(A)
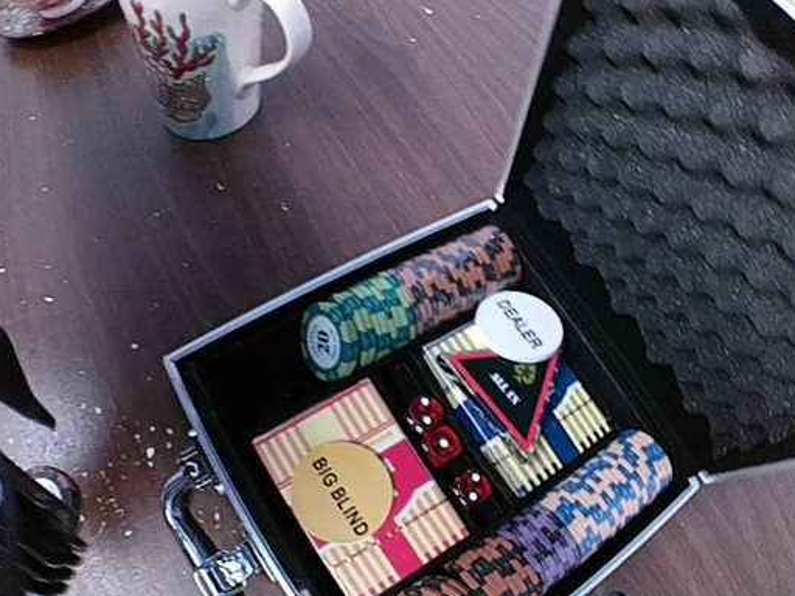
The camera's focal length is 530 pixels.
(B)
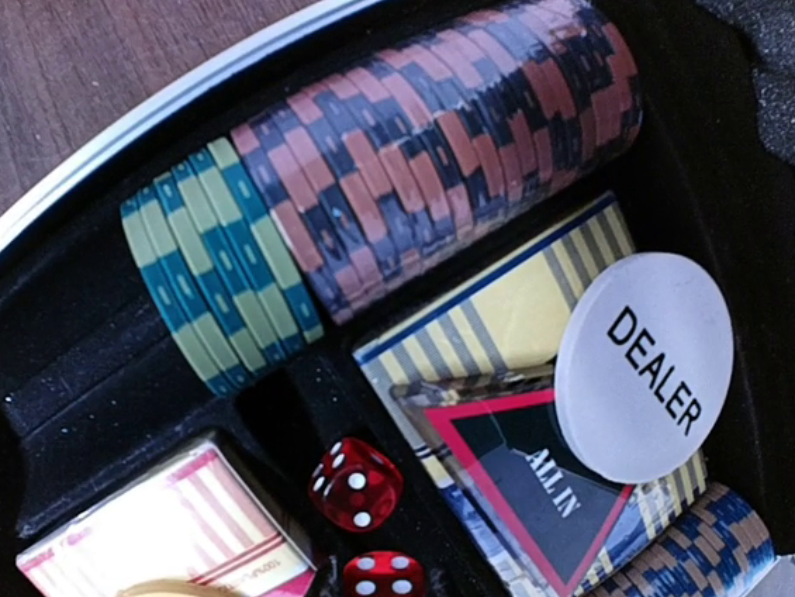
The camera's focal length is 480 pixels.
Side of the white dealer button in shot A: right.
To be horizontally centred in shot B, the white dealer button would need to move left.
